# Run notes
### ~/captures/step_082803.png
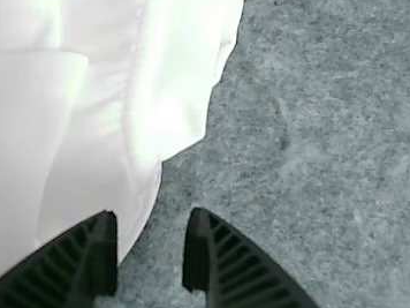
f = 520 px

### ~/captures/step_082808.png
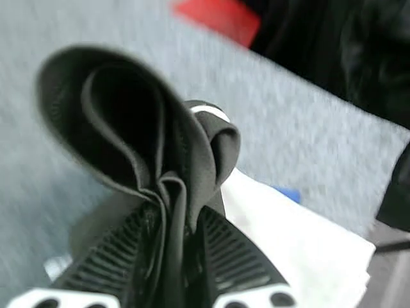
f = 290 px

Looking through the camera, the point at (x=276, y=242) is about 0.27 metres away.
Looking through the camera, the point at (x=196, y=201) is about 0.12 metres away.
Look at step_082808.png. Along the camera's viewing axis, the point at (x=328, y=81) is 0.49 metres out.
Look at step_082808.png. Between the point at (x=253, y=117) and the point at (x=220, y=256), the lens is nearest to the point at (x=220, y=256).
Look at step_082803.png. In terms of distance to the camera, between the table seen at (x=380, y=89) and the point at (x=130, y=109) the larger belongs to the table seen at (x=380, y=89).
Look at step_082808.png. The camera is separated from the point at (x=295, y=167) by 0.30 metres.
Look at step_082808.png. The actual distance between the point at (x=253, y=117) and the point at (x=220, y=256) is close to 0.24 metres.
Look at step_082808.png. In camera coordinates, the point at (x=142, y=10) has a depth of 0.33 metres.
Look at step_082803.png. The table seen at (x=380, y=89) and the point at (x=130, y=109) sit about 0.09 metres from each other.
